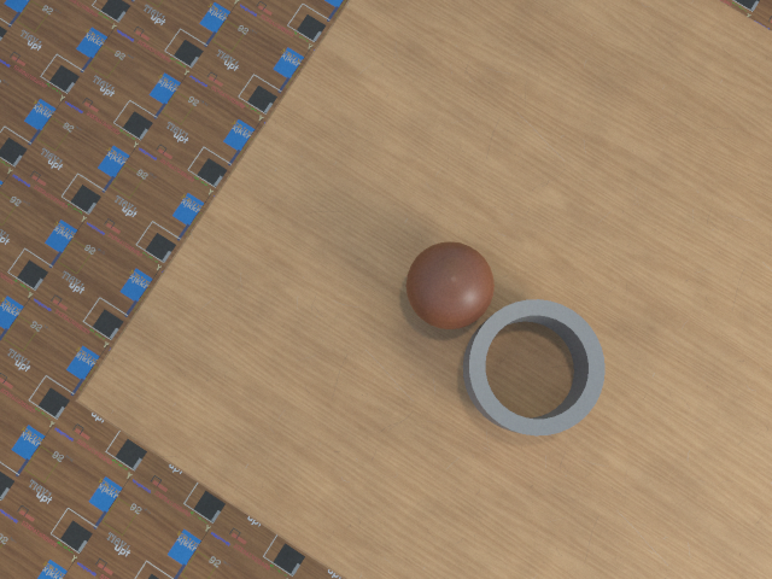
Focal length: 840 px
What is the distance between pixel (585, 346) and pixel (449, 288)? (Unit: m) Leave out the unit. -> 0.111
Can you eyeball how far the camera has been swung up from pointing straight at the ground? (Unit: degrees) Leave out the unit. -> 8
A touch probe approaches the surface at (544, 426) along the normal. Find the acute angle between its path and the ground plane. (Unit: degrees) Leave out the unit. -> 90
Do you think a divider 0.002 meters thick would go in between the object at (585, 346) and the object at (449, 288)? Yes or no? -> Yes
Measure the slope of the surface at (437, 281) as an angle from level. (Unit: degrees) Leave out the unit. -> 21
